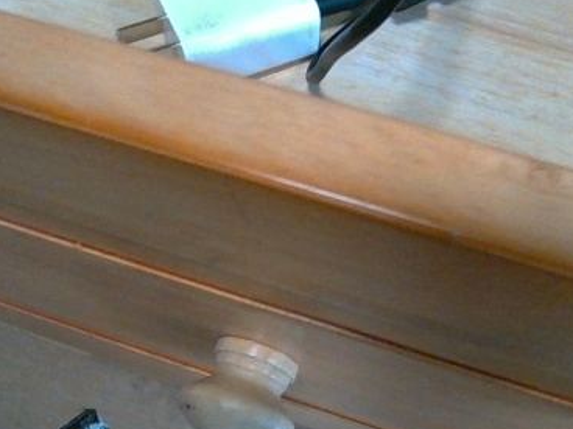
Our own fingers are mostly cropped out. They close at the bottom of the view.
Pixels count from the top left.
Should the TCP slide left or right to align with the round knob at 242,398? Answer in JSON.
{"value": "left"}

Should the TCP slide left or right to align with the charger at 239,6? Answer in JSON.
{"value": "left"}

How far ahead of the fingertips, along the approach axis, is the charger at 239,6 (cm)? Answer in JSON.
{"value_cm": 10.0}

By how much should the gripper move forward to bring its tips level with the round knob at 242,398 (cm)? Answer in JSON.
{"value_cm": 1.1}

